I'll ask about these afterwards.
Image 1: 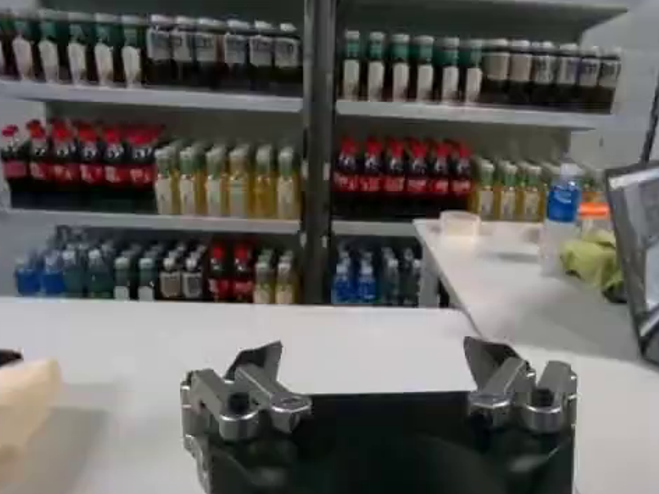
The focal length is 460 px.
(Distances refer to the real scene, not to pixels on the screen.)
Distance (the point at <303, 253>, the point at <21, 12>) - 102 cm
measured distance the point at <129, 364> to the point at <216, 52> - 108 cm
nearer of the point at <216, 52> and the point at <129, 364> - the point at <129, 364>
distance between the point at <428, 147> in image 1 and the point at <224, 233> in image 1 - 74 cm
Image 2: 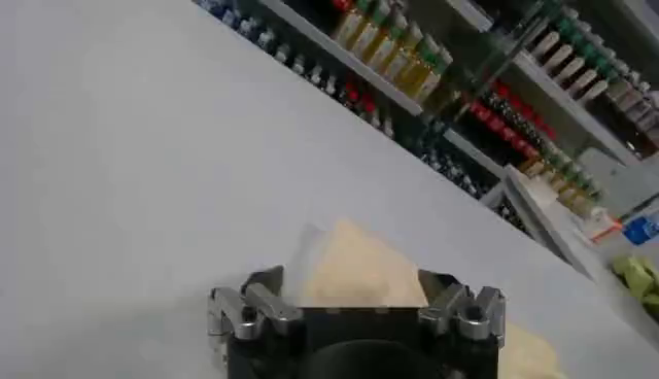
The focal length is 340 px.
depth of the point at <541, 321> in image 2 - 43 cm
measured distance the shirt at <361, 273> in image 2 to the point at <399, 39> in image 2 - 114 cm
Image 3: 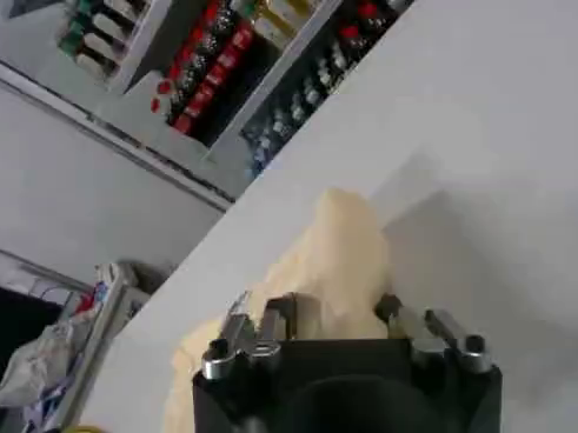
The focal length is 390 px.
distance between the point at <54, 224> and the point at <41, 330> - 133 cm
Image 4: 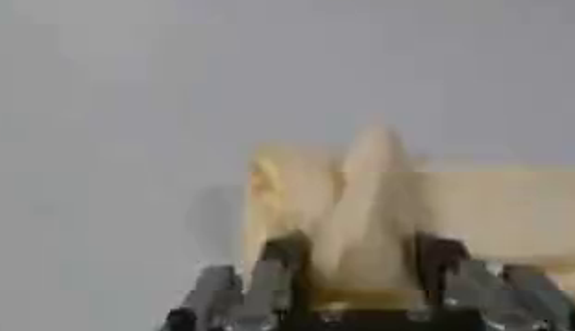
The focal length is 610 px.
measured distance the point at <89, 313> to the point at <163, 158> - 9 cm
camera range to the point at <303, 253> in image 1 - 141 cm
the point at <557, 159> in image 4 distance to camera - 30 cm
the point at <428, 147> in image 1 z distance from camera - 146 cm
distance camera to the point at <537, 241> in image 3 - 16 cm
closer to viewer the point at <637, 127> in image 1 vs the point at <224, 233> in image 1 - the point at <637, 127> in image 1
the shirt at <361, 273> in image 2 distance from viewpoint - 28 cm
